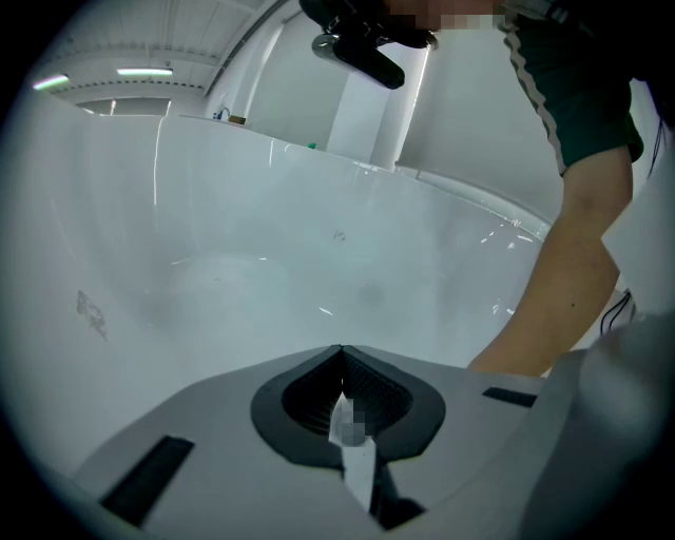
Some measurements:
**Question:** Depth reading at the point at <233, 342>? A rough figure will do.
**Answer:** ~317 mm

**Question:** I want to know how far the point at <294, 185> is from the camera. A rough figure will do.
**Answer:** ~483 mm

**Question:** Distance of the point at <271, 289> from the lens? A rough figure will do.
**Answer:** ~488 mm

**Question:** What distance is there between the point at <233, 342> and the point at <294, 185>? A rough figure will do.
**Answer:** ~493 mm

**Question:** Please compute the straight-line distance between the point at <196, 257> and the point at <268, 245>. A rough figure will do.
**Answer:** ~279 mm

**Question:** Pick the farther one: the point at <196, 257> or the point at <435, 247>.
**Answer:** the point at <196, 257>

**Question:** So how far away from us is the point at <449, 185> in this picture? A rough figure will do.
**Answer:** ~455 mm

